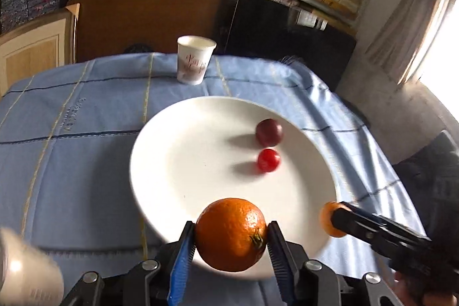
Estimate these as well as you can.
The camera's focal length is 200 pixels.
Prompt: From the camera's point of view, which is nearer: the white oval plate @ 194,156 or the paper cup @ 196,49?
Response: That would be the white oval plate.

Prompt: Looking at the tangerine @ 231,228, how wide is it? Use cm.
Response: Roughly 3.9 cm.

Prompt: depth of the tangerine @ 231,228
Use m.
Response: 0.101 m or so.

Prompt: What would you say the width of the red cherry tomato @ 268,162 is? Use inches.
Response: Probably around 1.2 in.

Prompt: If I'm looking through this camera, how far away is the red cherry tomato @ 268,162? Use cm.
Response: Roughly 25.2 cm from the viewpoint.

